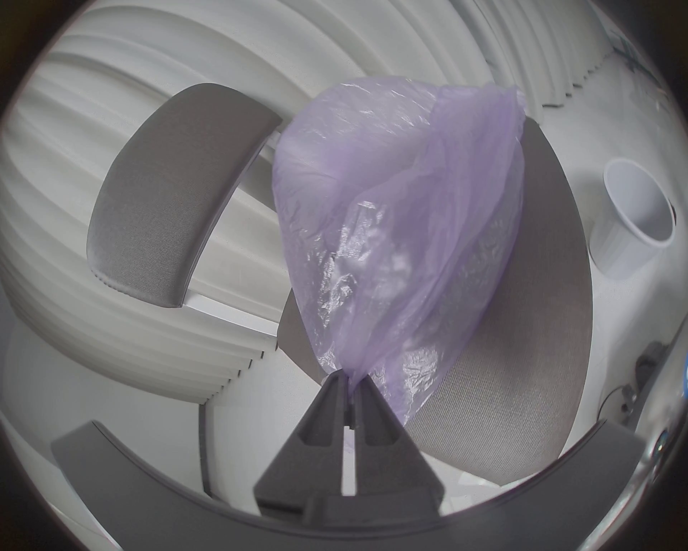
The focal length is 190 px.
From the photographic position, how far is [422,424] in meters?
0.113

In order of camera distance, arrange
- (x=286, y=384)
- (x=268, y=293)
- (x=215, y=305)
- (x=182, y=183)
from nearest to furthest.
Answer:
(x=182, y=183)
(x=215, y=305)
(x=268, y=293)
(x=286, y=384)

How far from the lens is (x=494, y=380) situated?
94 mm

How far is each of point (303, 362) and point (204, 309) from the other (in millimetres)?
189

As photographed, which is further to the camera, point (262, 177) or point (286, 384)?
point (286, 384)

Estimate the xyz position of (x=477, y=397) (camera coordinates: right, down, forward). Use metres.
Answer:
(0.092, 0.083, 0.097)

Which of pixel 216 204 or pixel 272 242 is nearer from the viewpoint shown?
pixel 216 204

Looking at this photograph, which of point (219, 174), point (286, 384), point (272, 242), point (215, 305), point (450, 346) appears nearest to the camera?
point (450, 346)

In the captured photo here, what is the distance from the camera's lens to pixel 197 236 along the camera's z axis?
226 millimetres

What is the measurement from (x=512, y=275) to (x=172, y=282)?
374 mm

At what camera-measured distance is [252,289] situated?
0.712m

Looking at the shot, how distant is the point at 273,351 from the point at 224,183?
3.542 feet

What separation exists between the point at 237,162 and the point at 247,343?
1.023 metres

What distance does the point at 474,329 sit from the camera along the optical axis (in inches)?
4.23

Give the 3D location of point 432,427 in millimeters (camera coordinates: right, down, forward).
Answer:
(67, 114, 108)

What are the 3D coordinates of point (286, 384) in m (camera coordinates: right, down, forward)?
(-0.313, 0.587, 0.901)

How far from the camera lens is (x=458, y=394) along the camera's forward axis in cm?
10.5

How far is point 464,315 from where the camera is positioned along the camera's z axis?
10.9 centimetres

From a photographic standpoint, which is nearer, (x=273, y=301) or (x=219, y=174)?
(x=219, y=174)

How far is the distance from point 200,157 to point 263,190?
0.229 meters

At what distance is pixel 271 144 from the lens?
12.75 inches

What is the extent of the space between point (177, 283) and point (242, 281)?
1.603 ft

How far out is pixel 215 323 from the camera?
0.825 m
